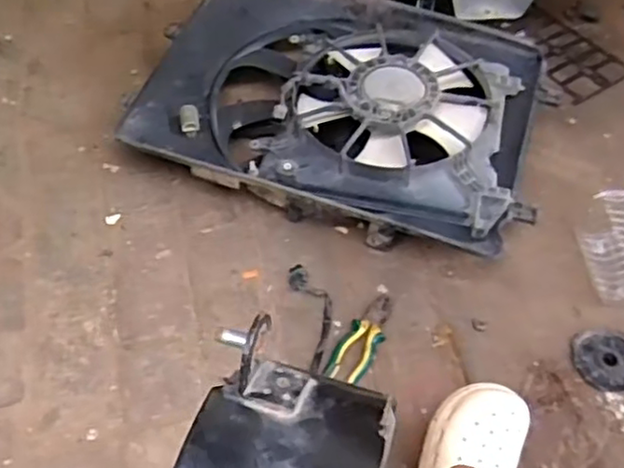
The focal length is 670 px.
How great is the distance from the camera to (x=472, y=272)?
1045 mm

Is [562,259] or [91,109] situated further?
[91,109]

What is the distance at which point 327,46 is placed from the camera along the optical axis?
1.155m

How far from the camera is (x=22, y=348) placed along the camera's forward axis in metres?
0.911

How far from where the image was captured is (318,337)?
3.125 feet

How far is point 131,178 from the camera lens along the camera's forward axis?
1.101m

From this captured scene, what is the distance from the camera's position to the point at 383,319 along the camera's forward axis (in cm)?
97.5

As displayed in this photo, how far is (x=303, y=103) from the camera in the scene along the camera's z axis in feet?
3.708

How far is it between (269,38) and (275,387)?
110.1 centimetres

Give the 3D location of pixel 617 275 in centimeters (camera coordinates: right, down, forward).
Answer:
(45.5, 6.2, 101.1)

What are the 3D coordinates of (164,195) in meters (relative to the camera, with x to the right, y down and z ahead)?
(-0.242, -0.063, 1.092)

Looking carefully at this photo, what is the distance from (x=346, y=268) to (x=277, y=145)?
22.7 cm

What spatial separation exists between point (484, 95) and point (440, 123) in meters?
0.120

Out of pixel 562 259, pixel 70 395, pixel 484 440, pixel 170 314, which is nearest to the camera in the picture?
pixel 484 440

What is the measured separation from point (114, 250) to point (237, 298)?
0.677 ft

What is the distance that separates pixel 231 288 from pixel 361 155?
0.950 feet

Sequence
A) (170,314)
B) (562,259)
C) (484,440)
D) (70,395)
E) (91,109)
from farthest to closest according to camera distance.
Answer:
(91,109) > (562,259) > (170,314) > (70,395) > (484,440)

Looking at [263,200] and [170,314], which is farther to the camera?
[263,200]

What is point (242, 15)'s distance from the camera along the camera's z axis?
1.244 metres

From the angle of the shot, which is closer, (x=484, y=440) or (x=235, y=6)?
(x=484, y=440)

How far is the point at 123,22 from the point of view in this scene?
4.348ft

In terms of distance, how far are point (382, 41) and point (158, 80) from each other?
0.383 meters

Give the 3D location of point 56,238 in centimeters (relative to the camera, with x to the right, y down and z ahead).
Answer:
(-39.6, 0.6, 102.4)
